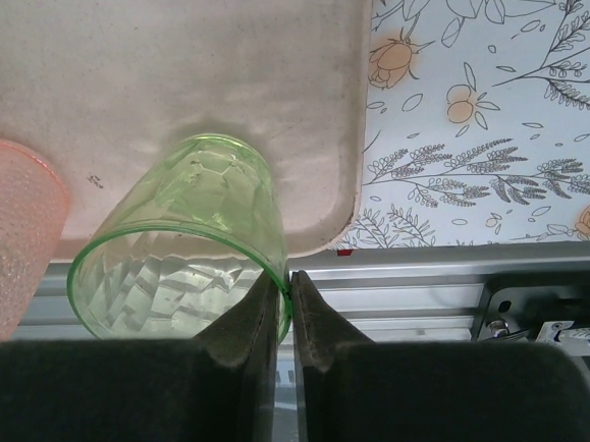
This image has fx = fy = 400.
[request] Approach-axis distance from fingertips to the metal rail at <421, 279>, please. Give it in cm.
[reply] 4.8cm
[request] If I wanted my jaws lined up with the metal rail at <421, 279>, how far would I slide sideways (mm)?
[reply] Right 79mm
